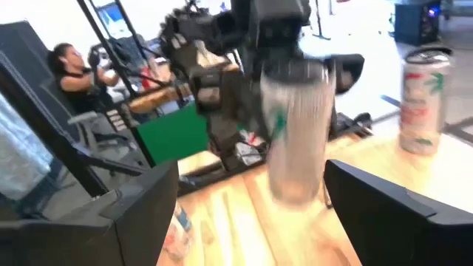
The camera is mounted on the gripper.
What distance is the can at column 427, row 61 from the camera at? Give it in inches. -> 12.3 in
